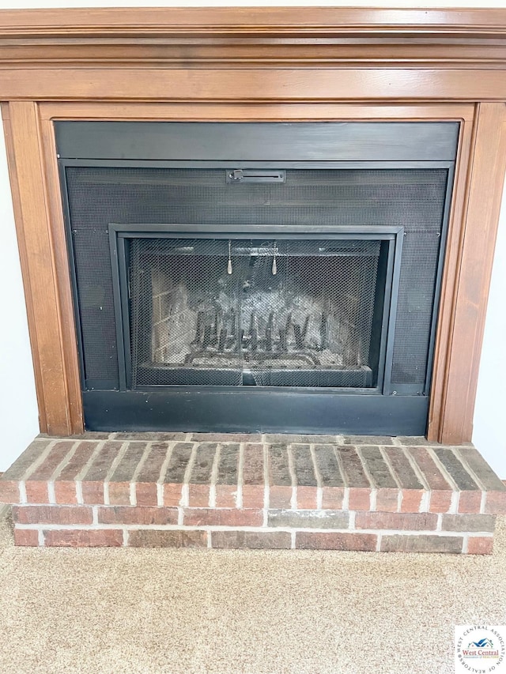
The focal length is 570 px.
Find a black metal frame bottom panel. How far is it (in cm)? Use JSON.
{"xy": [256, 412], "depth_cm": 159.8}
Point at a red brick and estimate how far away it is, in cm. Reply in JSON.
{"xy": [397, 521], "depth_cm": 141.5}
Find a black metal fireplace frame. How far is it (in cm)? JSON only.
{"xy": [257, 156], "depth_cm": 142.1}
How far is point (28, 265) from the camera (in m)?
1.490
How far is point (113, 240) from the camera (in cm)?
149.0
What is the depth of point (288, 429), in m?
1.607
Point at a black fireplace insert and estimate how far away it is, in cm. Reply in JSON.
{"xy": [258, 273], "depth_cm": 156.3}
